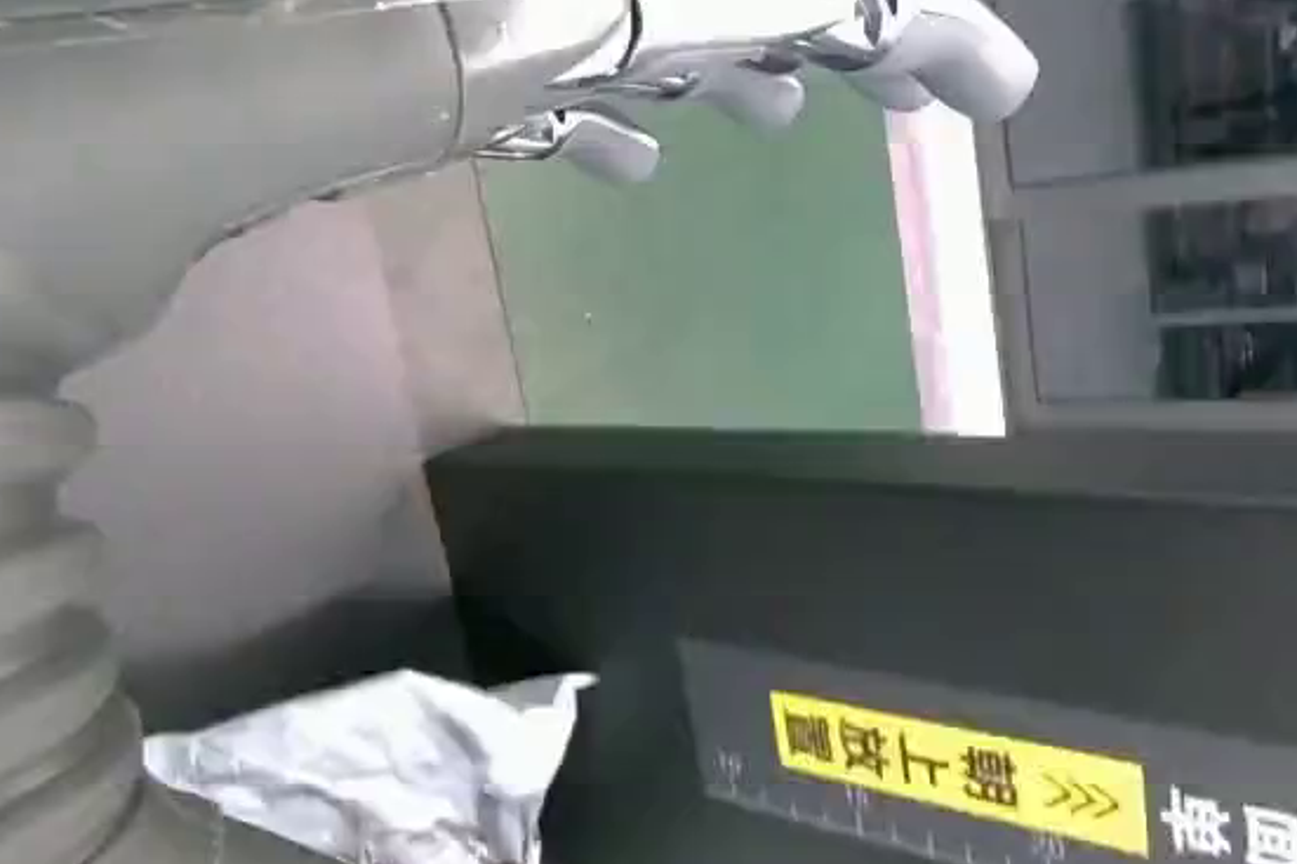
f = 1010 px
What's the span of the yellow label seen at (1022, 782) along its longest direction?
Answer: close to 9.1 cm
